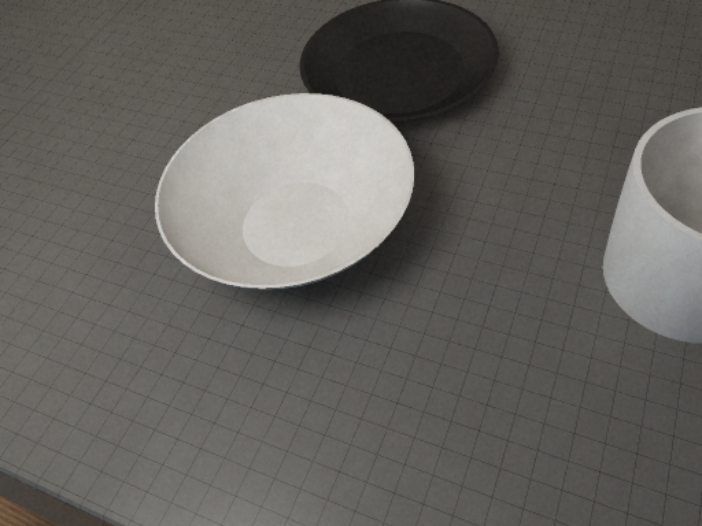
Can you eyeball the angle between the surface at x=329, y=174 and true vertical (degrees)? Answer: Approx. 53°
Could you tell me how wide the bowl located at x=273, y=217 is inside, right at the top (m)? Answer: Approx. 0.16 m
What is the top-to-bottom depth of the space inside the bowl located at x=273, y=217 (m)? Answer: Approx. 0.04 m
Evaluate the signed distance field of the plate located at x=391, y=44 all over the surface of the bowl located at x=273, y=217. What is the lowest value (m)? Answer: Approx. 0.02 m
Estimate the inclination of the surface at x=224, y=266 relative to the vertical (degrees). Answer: Approx. 47°
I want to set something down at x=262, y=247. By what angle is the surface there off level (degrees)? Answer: Approx. 0°
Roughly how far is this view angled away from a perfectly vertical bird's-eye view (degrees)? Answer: Approx. 36°
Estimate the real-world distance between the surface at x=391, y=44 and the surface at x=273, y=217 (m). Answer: Approx. 0.20 m
